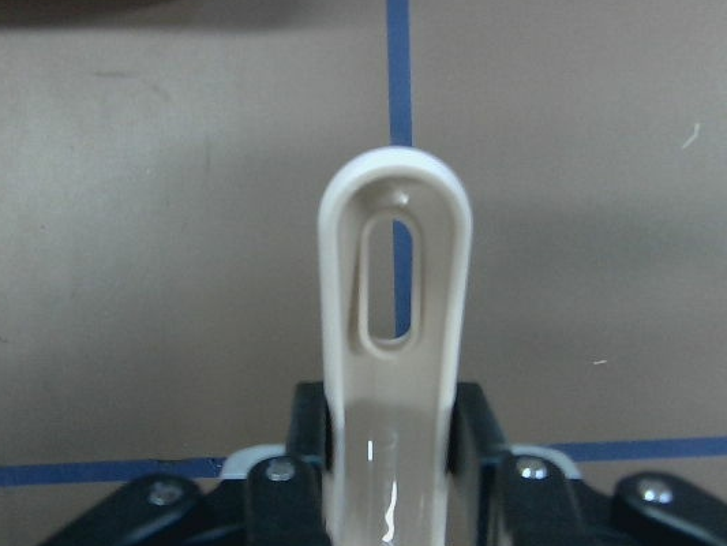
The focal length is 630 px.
From the lens, the spot at (633, 161) is about 10.8 in away.
The direct distance between the spot at (633, 161) and the spot at (606, 426) works out to 4.6 in.
The spot at (247, 466) is at a depth of 4.5 in.
In camera coordinates, the spot at (413, 542) has a depth of 6.4 in.
The estimated depth of the spot at (393, 85) from the camera is 10.5 in.
